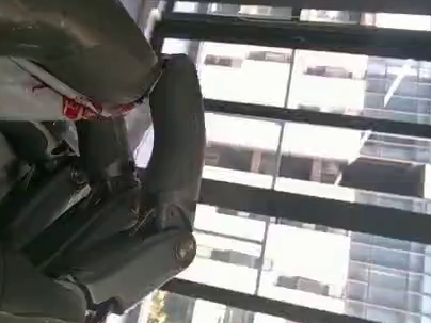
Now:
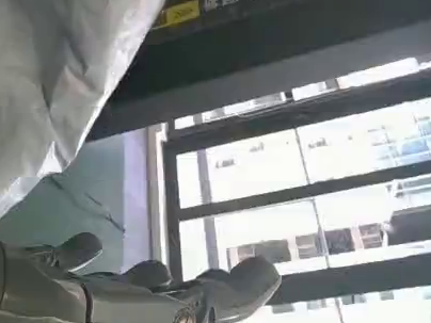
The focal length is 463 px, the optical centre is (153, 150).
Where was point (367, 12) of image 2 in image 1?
out of view
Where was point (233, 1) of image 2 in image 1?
out of view
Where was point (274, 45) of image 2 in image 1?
out of view
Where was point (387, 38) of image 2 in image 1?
out of view
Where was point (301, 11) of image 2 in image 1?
out of view
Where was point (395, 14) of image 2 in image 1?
out of view
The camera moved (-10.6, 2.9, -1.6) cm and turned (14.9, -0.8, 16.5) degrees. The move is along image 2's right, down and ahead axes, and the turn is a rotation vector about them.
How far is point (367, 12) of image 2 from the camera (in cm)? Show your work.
Same point in image 1: out of view, so can't triangulate
Estimated depth ≈ 30.2 cm
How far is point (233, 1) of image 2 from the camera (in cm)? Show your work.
Same point in image 1: out of view, so can't triangulate
Estimated depth ≈ 35.3 cm
